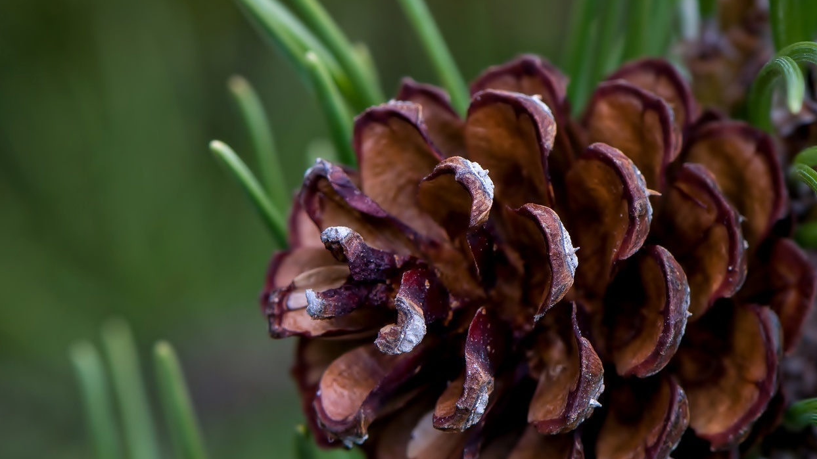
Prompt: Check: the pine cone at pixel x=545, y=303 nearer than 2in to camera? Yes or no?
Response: No.

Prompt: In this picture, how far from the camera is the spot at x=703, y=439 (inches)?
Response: 4.3in.

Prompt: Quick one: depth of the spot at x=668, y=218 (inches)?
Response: 4.4in.

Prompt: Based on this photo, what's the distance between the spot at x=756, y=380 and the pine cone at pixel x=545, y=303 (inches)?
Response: 0.7in.

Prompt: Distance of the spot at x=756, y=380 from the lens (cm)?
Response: 10.8cm.

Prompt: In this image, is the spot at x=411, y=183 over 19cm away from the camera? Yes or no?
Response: No.

